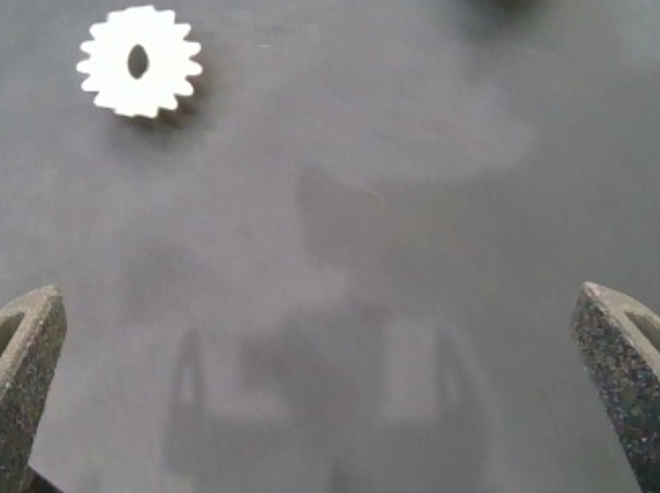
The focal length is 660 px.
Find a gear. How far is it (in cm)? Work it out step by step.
Pixel: (139, 67)
Edge pixels: (82, 61), (193, 61)
Size in the image = 193 - 82 = 111 px
True size ≈ 4.4 cm
Depth = focal length · true size / size in the image = 660 · 4.4 / 111 = 26.2 cm
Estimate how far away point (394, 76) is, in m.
0.27
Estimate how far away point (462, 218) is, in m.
0.27
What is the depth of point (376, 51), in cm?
26.6
